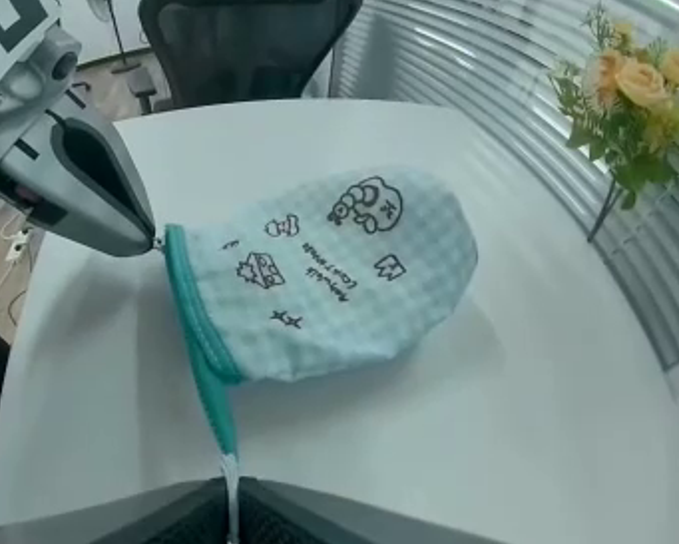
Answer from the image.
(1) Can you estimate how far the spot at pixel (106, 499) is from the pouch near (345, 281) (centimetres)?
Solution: 19 cm
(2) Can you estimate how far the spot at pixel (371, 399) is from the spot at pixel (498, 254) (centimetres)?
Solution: 21 cm
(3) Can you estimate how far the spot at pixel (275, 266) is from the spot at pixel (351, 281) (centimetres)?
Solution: 5 cm
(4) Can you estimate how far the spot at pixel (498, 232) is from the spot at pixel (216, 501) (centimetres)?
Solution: 35 cm
